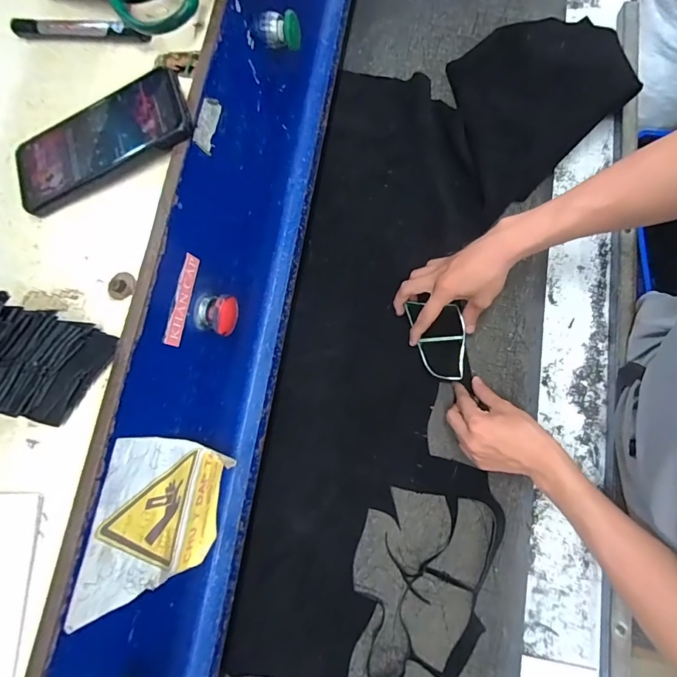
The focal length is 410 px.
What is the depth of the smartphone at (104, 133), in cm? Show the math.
Opposite edges: (19, 189), (185, 97)
Actual size parallel to the image plane ≈ 16.0 cm
Size in the image = √((185 − 19)² + (189 − 97)²) = 190 px
Distance from the camera = focal length × actual size ÷ size in the image = 410 × 16.0 ÷ 190 = 34.5 cm
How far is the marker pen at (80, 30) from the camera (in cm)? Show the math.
Opposite edges: (13, 32), (149, 36)
Actual size parallel to the image plane ≈ 12.8 cm
Size in the image = √((149 − 13)² + (36 − 32)²) = 136 px
Distance from the camera = focal length × actual size ÷ size in the image = 410 × 12.8 ÷ 136 = 38.6 cm
